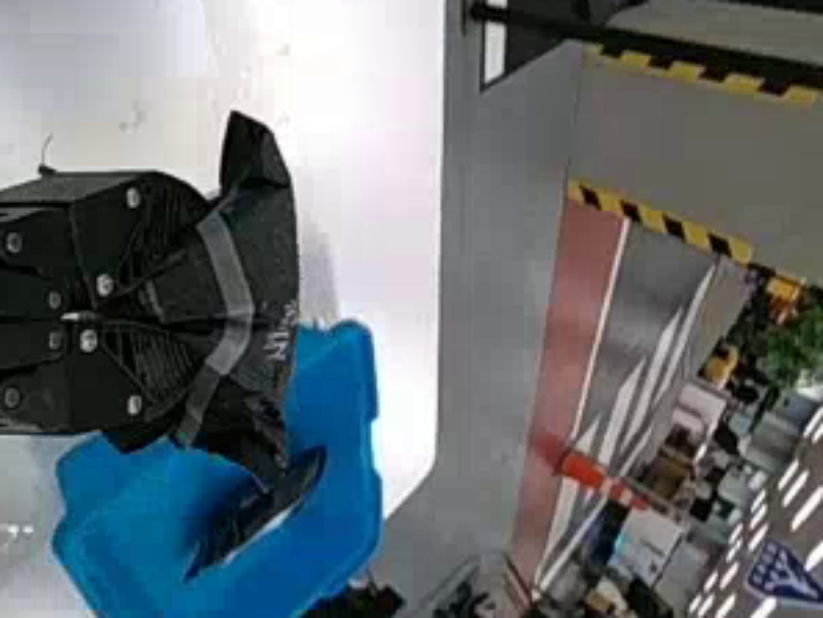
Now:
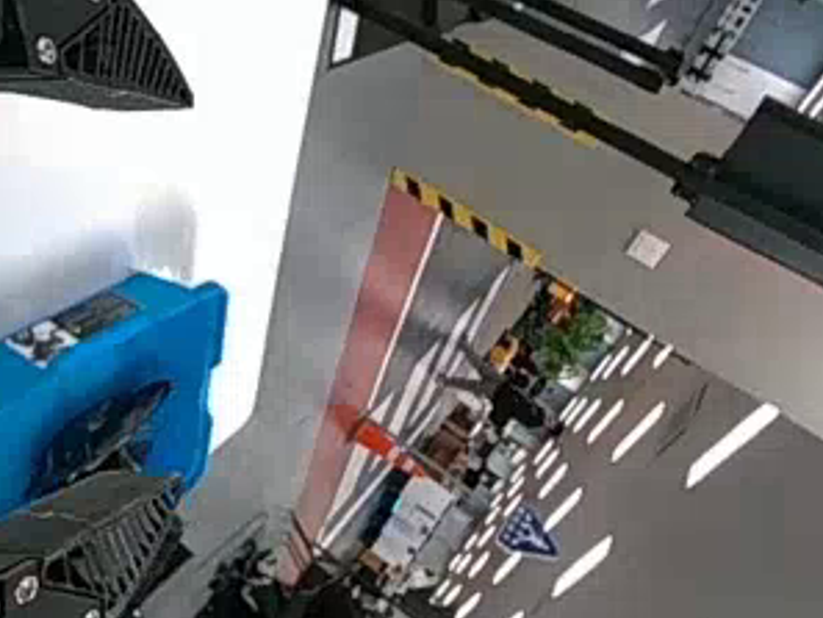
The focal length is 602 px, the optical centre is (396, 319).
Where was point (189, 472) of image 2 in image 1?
[365, 538]
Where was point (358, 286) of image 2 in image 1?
[544, 310]
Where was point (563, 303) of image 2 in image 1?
[787, 300]
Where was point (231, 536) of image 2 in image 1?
[442, 582]
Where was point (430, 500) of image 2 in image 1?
[656, 535]
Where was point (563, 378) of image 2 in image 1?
[802, 386]
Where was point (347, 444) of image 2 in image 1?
[555, 478]
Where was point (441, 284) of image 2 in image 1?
[637, 297]
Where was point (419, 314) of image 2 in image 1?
[617, 332]
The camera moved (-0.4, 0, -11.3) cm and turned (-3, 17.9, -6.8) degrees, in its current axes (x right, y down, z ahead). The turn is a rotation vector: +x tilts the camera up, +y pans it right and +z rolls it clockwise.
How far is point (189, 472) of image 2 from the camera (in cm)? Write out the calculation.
Match in image 1: (365, 538)
Lens distortion: small
Without the rotation = (365, 538) rotated by (3, -17.9, 6.8) degrees = (143, 501)
Shift in x = 143 - 189 = -46 px
Pixels from centre = 143 - 396 = -253 px
Depth = (focal length * move right - pixels from centre * move ahead) / shift = (602 * (-0.4) - (-253) * (-11.3)) / (-46) = (-240.8 - 2858.9) / (-46) = -3099.7 / (-46) = 67.4 cm
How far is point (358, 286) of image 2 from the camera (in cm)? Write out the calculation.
Match in image 1: (544, 310)
Lens distortion: small
Without the rotation = (544, 310) rotated by (3, -17.9, 6.8) degrees = (355, 285)
Shift in x = 355 - 358 = -3 px, too small to triangulate
Depth: about 337.2 cm
